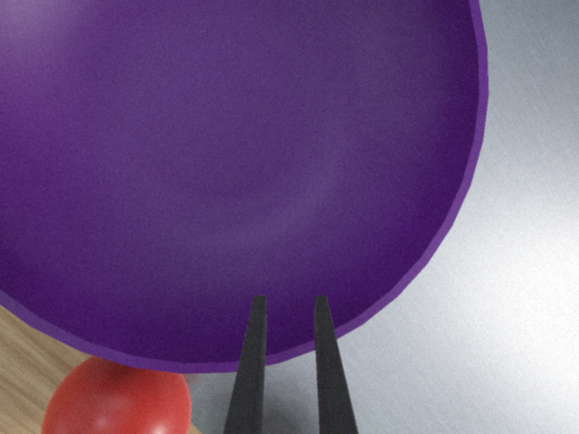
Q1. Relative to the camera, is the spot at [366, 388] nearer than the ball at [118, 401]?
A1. no

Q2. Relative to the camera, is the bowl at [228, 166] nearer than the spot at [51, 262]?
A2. no

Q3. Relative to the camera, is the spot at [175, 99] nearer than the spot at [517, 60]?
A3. yes

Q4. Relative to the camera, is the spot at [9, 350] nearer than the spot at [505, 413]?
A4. yes

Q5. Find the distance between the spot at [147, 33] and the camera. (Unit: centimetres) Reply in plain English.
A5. Roughly 12.6 centimeters from the viewpoint.

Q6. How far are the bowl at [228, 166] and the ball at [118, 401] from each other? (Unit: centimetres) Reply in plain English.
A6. Straight line: 7.9 centimeters.

